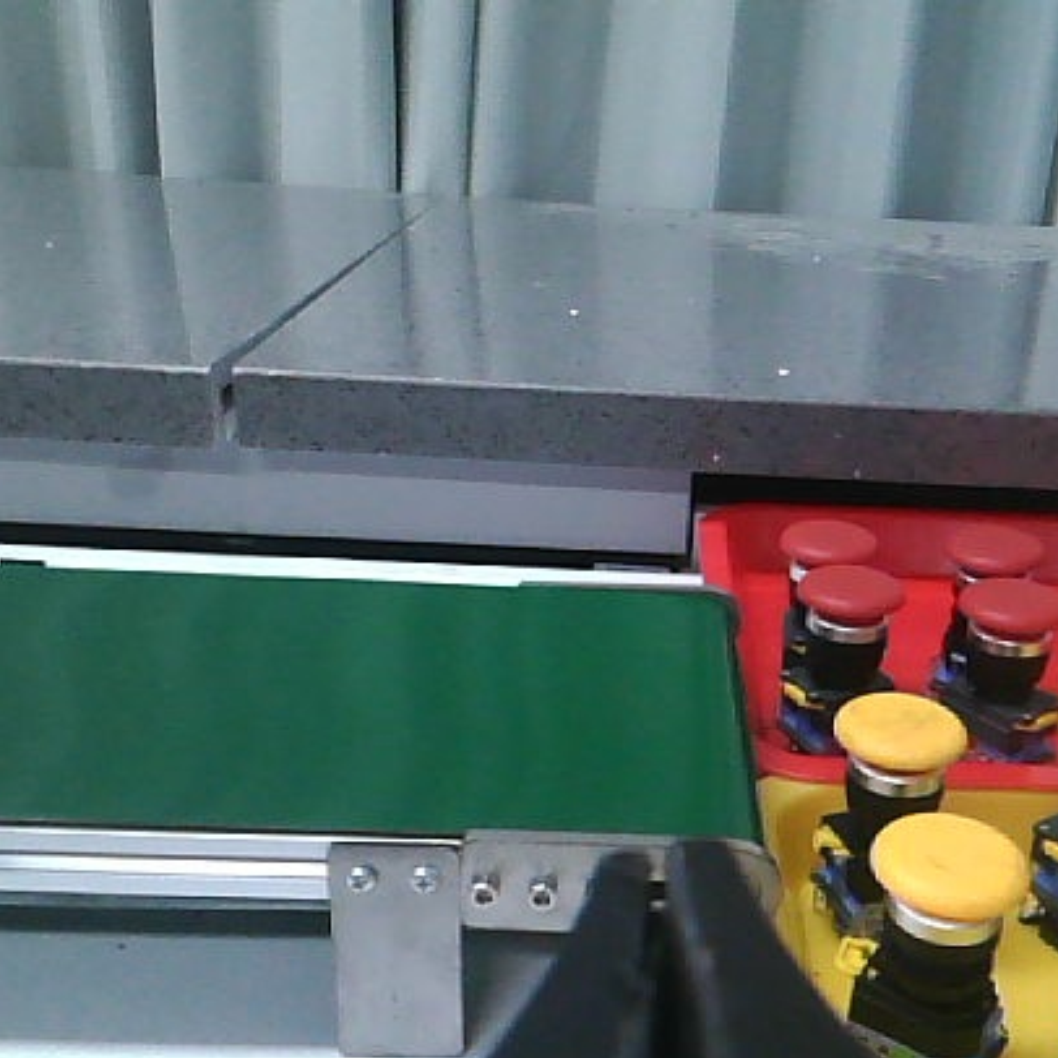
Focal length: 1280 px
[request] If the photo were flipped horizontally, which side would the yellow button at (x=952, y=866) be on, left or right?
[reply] Left
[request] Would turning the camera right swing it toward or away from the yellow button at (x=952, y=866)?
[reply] Toward
